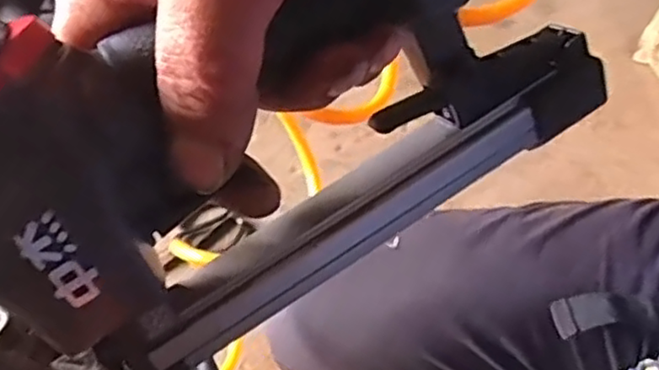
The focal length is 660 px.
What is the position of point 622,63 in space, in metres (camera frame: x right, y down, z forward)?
(0.530, -0.222, 1.260)

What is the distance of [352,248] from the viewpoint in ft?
0.753

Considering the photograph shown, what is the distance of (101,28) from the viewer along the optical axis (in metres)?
0.171

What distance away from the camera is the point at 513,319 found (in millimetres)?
474

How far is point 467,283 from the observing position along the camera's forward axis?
47.5 centimetres

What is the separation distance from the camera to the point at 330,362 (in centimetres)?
49.3

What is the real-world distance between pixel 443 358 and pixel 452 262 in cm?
7.0

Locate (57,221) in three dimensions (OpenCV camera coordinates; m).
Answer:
(-0.070, 0.009, 0.161)

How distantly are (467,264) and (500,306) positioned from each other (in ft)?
0.121

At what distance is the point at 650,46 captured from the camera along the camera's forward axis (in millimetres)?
1218

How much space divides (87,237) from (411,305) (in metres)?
0.337

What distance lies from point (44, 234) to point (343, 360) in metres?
0.359

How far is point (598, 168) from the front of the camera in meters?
1.064

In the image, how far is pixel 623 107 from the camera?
1.167 metres

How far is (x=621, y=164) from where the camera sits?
1.070 metres

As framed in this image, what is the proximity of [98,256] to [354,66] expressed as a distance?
0.087 metres

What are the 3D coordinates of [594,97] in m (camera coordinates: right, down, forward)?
(0.093, -0.031, 0.244)
